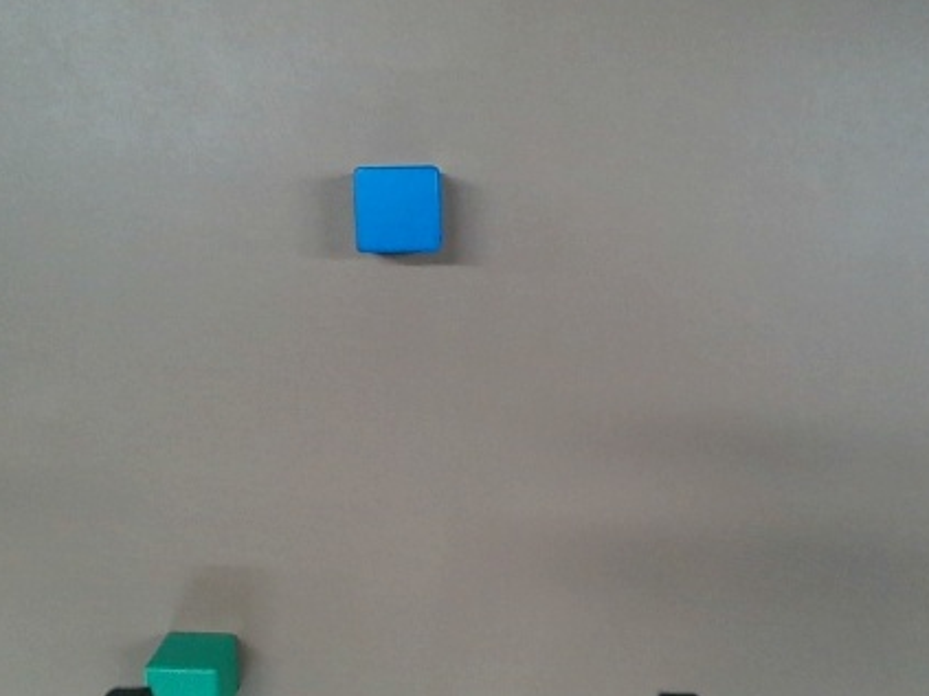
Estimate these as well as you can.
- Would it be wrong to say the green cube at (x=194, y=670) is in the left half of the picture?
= no
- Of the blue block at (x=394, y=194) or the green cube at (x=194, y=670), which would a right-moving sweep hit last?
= the blue block
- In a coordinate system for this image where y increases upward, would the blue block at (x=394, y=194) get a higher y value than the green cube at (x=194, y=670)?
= yes
